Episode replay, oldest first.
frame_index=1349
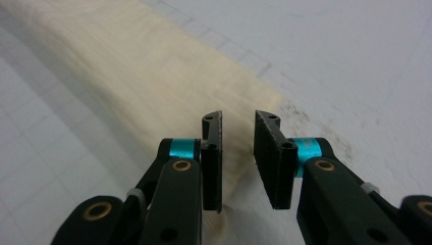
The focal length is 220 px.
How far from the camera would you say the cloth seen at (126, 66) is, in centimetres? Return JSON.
{"result_cm": 15.3}
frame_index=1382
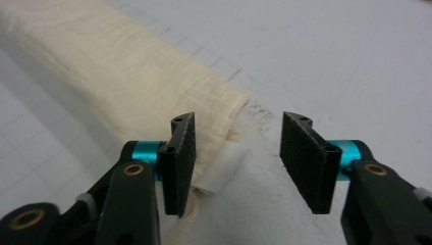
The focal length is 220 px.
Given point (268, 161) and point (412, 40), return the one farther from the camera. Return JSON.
{"result": "point (412, 40)"}
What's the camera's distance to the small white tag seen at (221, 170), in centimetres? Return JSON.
{"result_cm": 12.8}
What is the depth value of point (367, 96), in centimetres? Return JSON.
{"result_cm": 17.3}
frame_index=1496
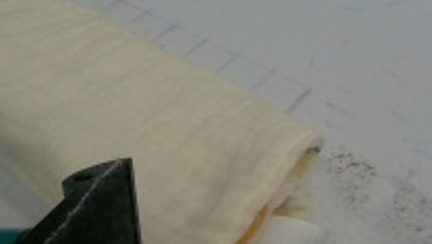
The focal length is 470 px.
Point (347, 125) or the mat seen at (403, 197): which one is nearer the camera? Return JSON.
{"result": "mat seen at (403, 197)"}
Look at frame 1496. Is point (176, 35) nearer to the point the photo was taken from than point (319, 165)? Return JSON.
{"result": false}
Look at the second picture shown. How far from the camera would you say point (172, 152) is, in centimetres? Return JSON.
{"result_cm": 6.9}
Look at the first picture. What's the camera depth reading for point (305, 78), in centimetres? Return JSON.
{"result_cm": 15.3}
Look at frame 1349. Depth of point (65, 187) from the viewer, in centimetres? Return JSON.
{"result_cm": 11.2}
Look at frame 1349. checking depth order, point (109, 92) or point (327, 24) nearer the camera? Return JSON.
{"result": "point (109, 92)"}
